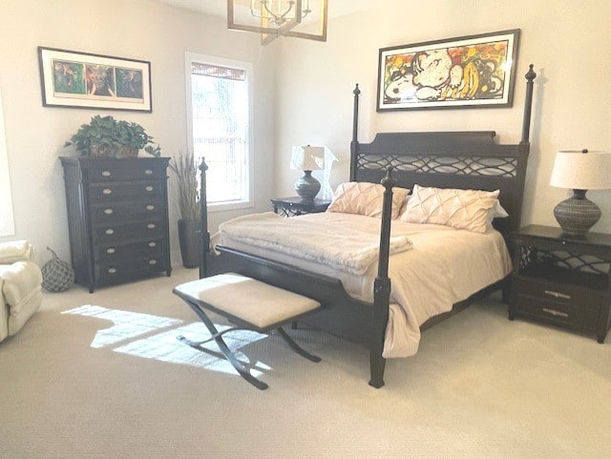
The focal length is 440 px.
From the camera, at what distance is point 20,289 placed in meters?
2.96

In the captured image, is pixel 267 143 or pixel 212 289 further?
pixel 267 143

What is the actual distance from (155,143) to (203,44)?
1246 mm

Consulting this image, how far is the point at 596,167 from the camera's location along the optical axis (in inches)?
120

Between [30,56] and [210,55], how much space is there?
181cm

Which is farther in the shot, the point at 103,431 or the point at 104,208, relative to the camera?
the point at 104,208

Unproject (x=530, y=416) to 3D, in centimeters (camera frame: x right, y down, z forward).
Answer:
(113, 94, 221)

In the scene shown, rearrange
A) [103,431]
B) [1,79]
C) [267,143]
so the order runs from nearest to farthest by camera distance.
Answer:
[103,431] → [1,79] → [267,143]

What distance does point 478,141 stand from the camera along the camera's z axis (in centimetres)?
385

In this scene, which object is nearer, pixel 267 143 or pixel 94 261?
pixel 94 261

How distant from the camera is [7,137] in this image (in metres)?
3.64

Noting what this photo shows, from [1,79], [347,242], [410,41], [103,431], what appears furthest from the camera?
[410,41]

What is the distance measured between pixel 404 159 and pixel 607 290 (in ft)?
6.84

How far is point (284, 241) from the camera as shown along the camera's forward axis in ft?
9.41

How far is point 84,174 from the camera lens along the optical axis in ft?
12.2

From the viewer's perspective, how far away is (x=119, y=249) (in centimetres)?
404

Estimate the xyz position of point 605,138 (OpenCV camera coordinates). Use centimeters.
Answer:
(229, -69, 334)

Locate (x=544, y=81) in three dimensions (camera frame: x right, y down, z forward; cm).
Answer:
(194, -120, 356)

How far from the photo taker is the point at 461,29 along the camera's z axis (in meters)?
3.95

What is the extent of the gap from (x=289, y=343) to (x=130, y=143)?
2.45 meters

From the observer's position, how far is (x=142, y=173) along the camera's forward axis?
4.09m

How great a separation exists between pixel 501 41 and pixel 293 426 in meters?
3.46

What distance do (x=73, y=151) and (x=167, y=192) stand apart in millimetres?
913
